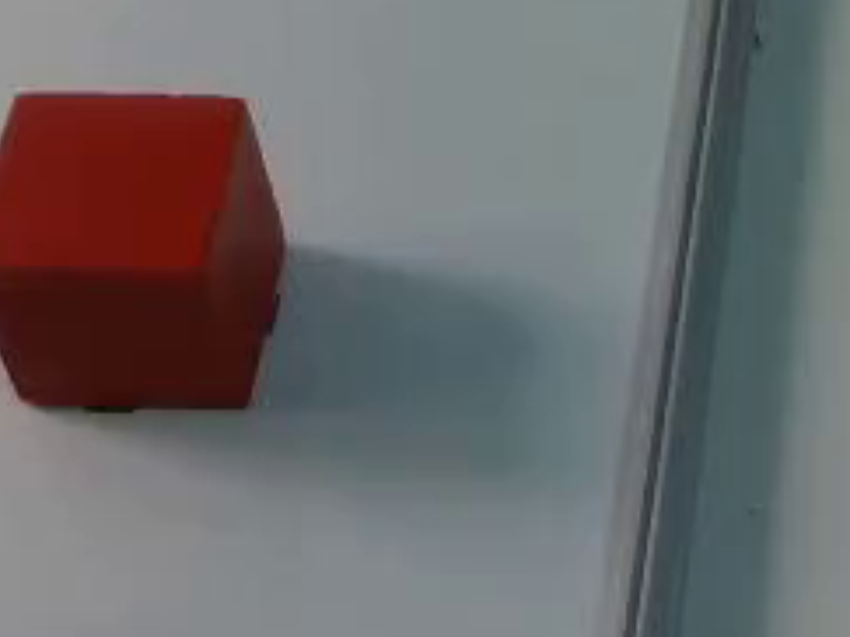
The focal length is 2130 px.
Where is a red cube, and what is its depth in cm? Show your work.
Position in the image: (124, 250)
Opposite edges: (122, 96), (122, 411)
Size in pixels = 411 - 96 = 315 px
True size ≈ 6.8 cm
Depth = focal length · true size / size in pixels = 2130 · 6.8 / 315 = 46.0 cm
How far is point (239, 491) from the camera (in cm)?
45.2
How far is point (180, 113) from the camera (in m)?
0.454
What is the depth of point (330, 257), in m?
0.493
